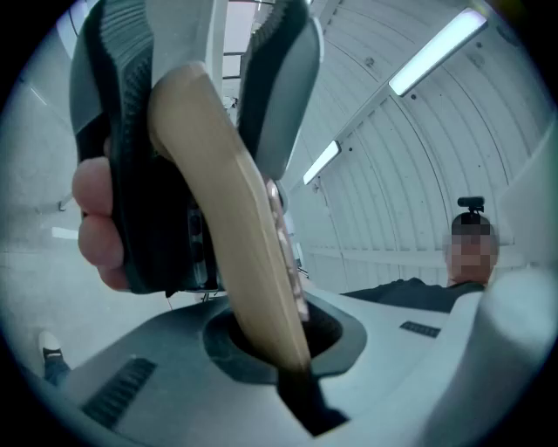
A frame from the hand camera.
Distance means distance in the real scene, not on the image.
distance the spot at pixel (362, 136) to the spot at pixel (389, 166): 0.56 m.
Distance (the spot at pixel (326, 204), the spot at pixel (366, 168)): 1.12 m.
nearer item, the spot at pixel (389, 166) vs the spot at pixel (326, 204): The spot at pixel (389, 166).
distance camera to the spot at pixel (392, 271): 1.45 m.
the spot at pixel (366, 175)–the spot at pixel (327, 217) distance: 1.21 m.
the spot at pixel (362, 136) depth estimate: 1.44 m.
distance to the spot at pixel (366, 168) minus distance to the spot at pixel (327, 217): -1.10 m.
